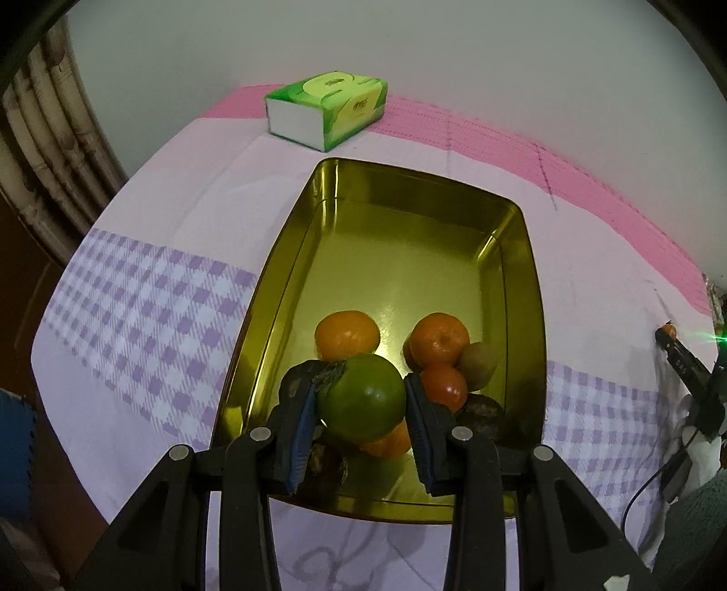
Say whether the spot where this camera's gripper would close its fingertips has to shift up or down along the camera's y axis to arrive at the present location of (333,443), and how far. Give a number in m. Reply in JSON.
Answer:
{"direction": "down", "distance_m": 0.048}

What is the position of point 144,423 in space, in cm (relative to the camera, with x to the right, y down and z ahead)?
(-16.0, 8.4, 14.7)

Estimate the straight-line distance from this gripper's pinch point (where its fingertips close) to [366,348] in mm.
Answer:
35

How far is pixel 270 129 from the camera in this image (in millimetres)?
290

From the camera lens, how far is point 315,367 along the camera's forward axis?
156 millimetres

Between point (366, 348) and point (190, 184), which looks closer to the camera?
point (366, 348)

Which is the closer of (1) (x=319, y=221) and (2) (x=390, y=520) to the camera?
(2) (x=390, y=520)

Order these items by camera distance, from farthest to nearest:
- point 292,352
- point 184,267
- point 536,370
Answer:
point 184,267 > point 292,352 > point 536,370

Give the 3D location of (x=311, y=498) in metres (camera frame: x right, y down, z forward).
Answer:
(-0.026, 0.098, 0.119)

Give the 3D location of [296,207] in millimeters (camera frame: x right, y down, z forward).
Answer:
(-44, -69, 177)

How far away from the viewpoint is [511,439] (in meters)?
0.152

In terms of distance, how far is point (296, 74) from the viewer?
362mm

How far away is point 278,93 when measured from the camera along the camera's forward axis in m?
0.243

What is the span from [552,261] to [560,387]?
0.134 metres

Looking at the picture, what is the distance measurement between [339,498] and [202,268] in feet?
0.653

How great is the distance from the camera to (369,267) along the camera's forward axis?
0.702 ft

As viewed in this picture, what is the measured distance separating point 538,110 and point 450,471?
1.651ft

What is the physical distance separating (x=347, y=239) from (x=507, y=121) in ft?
1.233

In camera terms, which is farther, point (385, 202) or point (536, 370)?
point (385, 202)

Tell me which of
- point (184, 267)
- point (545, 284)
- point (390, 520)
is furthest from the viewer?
point (545, 284)

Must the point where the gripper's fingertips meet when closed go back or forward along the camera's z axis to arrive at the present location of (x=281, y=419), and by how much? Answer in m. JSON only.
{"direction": "back", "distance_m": 0.045}

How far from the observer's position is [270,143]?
286 millimetres

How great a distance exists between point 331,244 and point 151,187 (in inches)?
10.24

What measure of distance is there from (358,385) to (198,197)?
0.263 metres

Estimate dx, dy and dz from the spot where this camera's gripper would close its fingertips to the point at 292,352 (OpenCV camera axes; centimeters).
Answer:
(-4.6, -0.6, 5.1)

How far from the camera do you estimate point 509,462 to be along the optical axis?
65mm

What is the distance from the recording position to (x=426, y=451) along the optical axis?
0.238 ft
